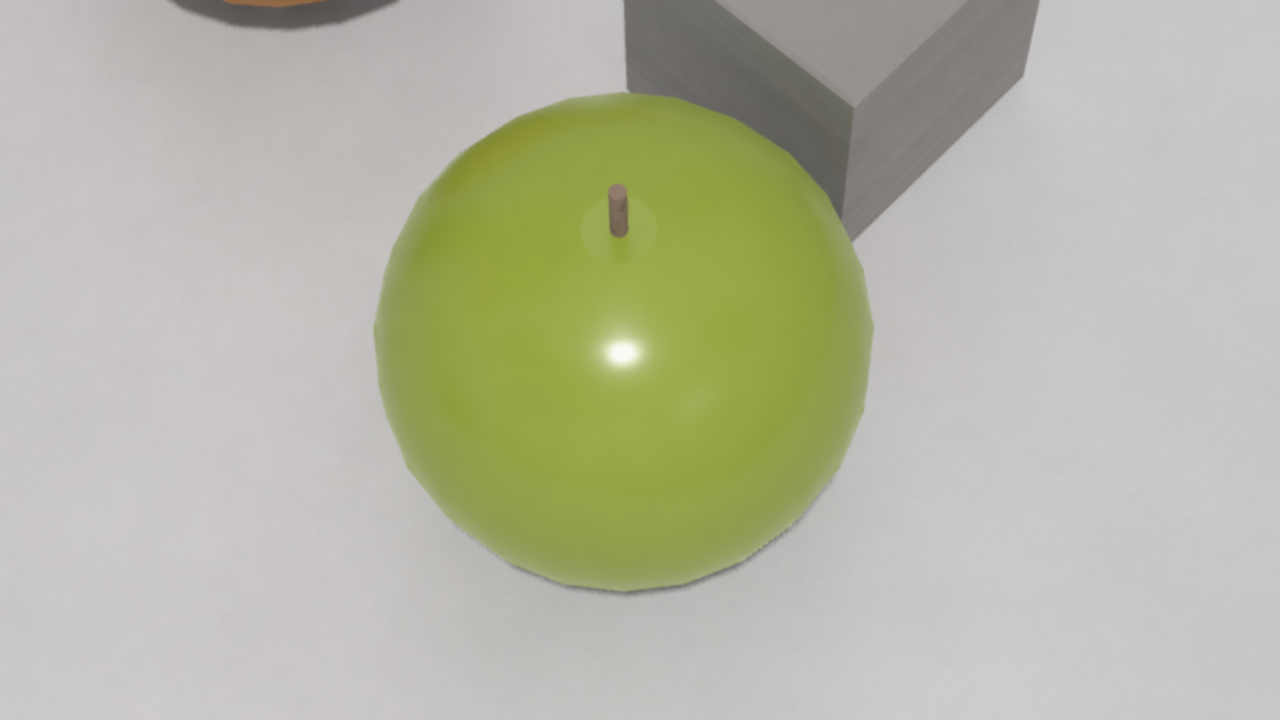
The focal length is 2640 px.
Along the optical axis, pixel (678, 55) is offset behind pixel (663, 249) by 64 mm.
As the crow flies, pixel (1077, 110) to pixel (843, 108) is 67 mm.
Pixel (1077, 110) is at a depth of 440 mm.
Seen from the camera, pixel (815, 278) lies at a depth of 363 mm.
Pixel (843, 108) is at a depth of 389 mm.
Between pixel (803, 597) and pixel (678, 55), the distance is 88 mm.
As far as I can tell, pixel (589, 549) is 364 mm from the camera.
